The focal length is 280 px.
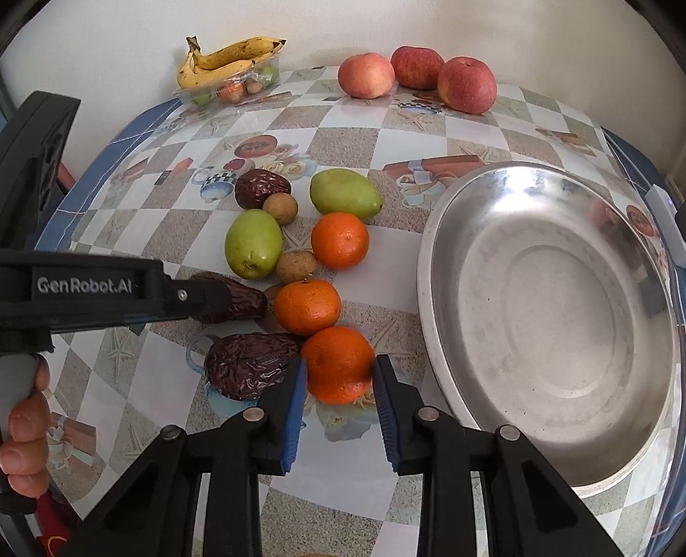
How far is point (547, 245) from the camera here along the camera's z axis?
171mm

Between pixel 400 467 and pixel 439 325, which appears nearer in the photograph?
pixel 400 467

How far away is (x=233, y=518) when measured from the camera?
3.8 cm

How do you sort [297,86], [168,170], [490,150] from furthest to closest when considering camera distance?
[297,86]
[168,170]
[490,150]

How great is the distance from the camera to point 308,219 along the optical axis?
209 millimetres

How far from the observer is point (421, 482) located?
4.42 inches

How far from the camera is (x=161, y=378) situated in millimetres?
156

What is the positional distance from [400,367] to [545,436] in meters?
0.10

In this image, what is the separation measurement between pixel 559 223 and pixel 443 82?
0.689 feet

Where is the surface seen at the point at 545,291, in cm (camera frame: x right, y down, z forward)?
(14.3, 0.7, 15.5)

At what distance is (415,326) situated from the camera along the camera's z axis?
0.516 ft

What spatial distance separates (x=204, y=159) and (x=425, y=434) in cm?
33.9

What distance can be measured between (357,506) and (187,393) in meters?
0.13

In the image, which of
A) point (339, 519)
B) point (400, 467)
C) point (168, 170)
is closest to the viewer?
point (400, 467)

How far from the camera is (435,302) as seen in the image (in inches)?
5.22

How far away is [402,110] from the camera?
27.2 centimetres

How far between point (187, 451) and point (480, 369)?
147mm

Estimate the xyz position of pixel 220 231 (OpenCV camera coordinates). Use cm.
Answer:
(-10.3, -4.1, 21.6)

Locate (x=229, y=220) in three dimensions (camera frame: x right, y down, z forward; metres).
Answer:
(-0.097, -0.051, 0.220)

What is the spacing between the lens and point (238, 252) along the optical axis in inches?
6.29

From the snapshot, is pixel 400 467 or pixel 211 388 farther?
pixel 211 388

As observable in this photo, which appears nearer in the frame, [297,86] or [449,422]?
[449,422]
